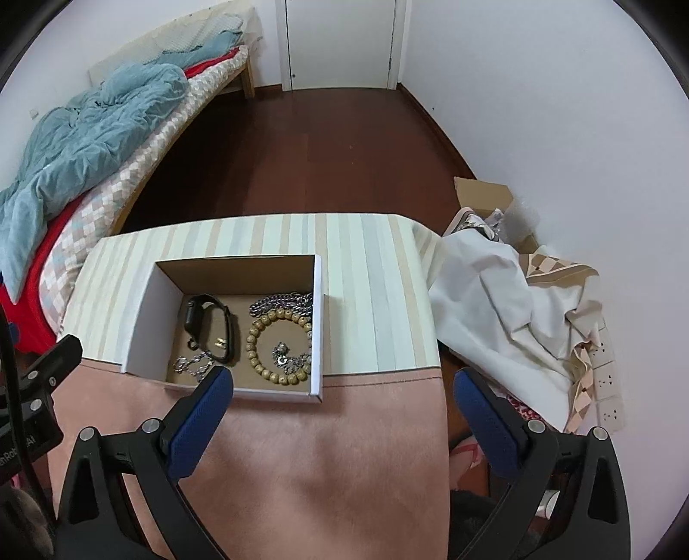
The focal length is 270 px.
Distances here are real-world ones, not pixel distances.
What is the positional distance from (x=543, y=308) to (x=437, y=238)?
33.2 centimetres

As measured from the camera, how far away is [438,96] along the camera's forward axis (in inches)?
45.25

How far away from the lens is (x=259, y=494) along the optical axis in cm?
18.9

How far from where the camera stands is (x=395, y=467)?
8.15 inches

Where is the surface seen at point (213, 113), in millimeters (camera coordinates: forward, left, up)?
(1516, 992, 1382)

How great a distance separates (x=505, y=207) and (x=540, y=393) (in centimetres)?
57.9

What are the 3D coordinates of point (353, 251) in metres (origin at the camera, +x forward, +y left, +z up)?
(0.322, -0.013, 0.050)

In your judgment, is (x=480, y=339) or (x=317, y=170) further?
(x=317, y=170)

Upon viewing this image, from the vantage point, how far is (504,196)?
0.731 m

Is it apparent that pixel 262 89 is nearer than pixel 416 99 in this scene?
No

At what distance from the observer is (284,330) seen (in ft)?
0.884

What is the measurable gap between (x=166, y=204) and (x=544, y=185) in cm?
150.4

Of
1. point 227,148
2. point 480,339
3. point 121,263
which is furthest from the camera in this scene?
point 227,148

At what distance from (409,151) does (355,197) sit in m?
0.509

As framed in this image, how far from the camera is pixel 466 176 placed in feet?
3.539

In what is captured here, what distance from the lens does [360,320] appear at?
0.915 feet

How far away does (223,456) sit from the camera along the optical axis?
0.204 meters

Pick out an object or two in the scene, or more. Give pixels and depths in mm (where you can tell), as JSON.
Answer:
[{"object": "cardboard box", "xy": [317, 328], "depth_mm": 198}, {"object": "wooden bead bracelet", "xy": [259, 345]}, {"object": "black wristband", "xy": [207, 319], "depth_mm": 272}, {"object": "striped cover", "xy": [370, 276], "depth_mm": 305}, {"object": "silver chain", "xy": [280, 300]}]
